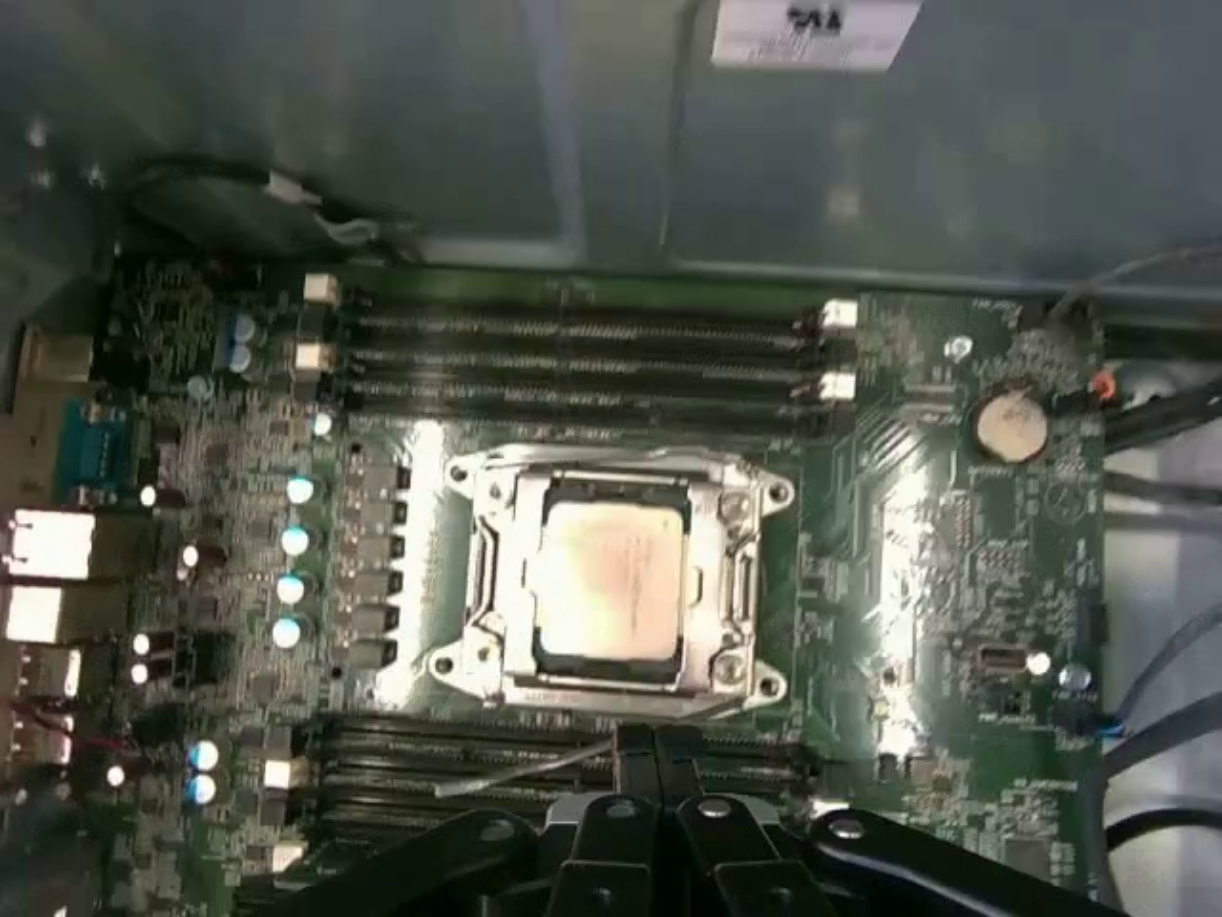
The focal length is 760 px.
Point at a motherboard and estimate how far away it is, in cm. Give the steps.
Pixel: (455, 524)
Edges: (63, 590), (1100, 579)
Size in the image = sqrt((1100 - 63)^2 + (590 - 579)^2) = 1037 px
Physical size ≈ 29.4 cm
Distance = focal length * physical size / size in the image = 760 * 29.4 / 1037 = 21.5 cm
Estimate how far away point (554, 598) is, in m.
0.217
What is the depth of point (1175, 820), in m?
0.218
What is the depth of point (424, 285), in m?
0.233
